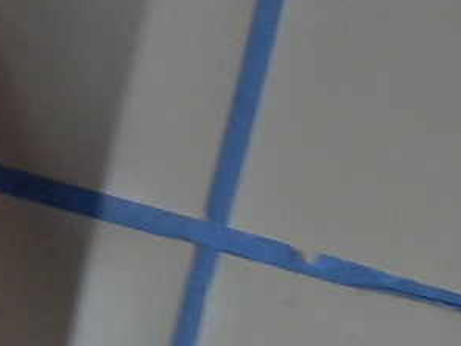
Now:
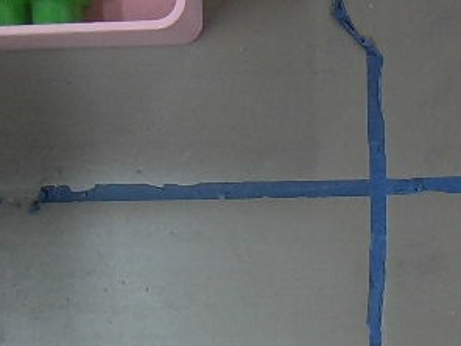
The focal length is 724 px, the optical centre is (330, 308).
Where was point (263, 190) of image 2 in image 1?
out of view
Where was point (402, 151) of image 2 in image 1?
out of view
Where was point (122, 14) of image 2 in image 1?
out of view
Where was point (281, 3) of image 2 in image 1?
out of view
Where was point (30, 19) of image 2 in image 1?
out of view
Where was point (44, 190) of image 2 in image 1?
out of view
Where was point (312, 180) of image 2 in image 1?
out of view
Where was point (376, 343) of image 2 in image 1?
out of view
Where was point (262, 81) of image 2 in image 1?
out of view
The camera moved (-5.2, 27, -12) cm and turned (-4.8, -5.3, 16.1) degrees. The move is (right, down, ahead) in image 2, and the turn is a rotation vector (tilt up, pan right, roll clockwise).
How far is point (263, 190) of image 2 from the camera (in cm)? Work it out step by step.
In image 1: out of view, so can't triangulate
Estimated depth ~ 45.0 cm
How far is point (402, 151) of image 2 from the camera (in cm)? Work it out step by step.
In image 1: out of view, so can't triangulate
Estimated depth ~ 44.6 cm
